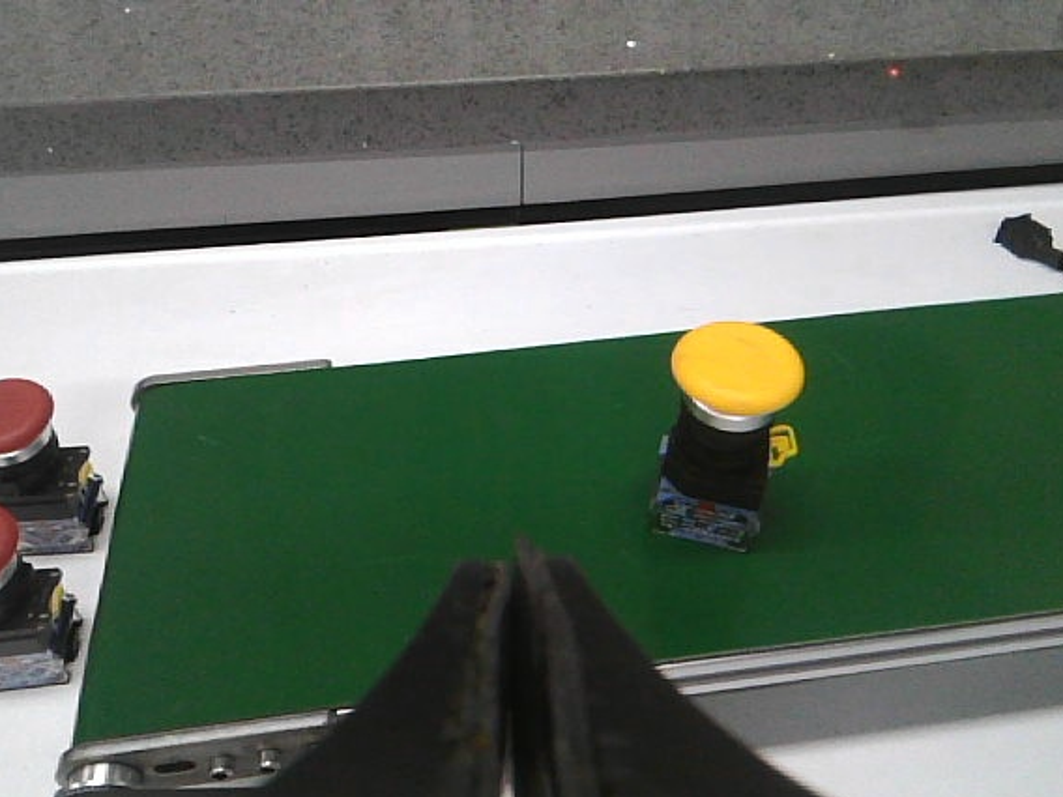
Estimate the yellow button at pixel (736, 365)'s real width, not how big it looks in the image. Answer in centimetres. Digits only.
3.9

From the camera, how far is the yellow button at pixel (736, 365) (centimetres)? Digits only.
27.7

